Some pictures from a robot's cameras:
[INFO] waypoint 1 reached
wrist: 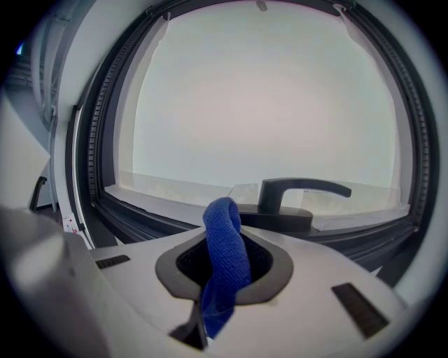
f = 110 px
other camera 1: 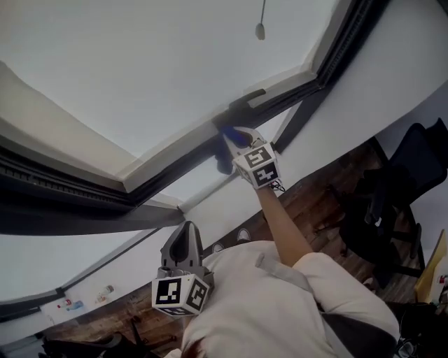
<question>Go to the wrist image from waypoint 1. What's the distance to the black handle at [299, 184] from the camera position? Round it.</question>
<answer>Approx. 0.11 m</answer>
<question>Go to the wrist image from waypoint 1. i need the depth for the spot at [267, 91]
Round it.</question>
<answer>Approx. 0.13 m</answer>
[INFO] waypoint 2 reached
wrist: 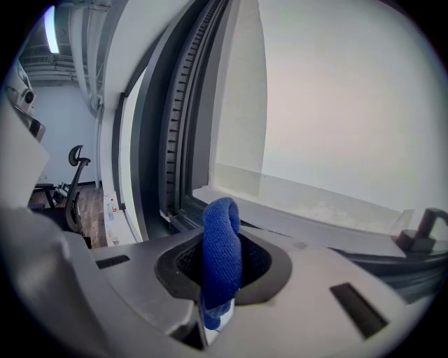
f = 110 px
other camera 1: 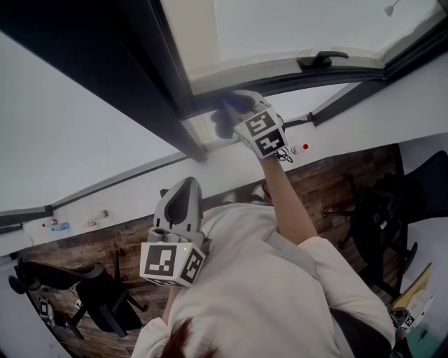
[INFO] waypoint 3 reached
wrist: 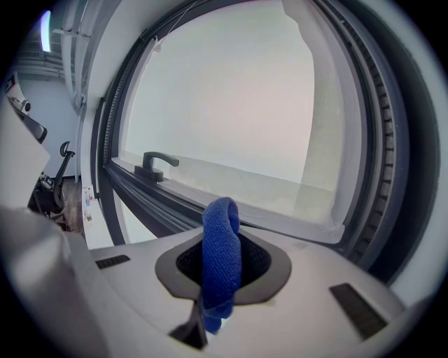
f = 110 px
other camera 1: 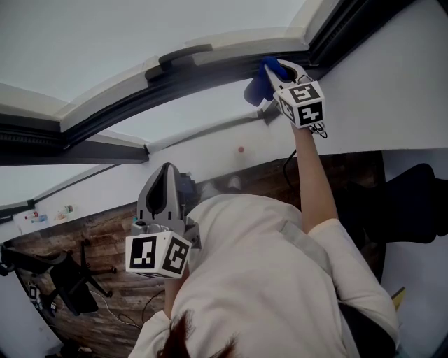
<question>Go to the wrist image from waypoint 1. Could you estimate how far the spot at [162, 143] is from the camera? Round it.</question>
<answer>Approx. 0.18 m</answer>
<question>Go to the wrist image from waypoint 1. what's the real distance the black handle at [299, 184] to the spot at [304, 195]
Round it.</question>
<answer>Approx. 0.05 m</answer>
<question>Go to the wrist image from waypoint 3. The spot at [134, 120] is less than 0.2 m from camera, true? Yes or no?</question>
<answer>No</answer>
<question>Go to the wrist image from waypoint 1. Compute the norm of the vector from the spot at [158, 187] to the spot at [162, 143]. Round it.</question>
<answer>Approx. 0.09 m</answer>
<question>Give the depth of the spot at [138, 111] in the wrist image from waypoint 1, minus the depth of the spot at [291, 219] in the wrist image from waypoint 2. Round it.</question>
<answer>0.07 m</answer>
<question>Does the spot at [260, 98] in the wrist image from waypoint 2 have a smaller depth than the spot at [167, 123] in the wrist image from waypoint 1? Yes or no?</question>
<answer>Yes</answer>
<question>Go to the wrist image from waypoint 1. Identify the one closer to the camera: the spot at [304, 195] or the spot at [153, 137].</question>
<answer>The spot at [304, 195]</answer>
